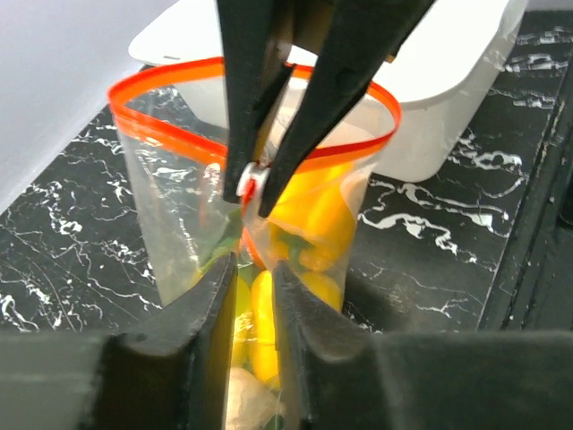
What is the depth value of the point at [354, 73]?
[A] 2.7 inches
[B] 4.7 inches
B
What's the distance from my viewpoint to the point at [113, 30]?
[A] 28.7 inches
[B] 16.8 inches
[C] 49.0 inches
A
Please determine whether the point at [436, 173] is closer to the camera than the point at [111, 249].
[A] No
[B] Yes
B
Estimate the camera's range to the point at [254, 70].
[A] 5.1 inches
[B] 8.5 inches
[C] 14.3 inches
A
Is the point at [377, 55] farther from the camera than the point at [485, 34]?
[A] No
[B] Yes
A
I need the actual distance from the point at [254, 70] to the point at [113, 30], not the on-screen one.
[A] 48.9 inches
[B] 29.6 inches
B
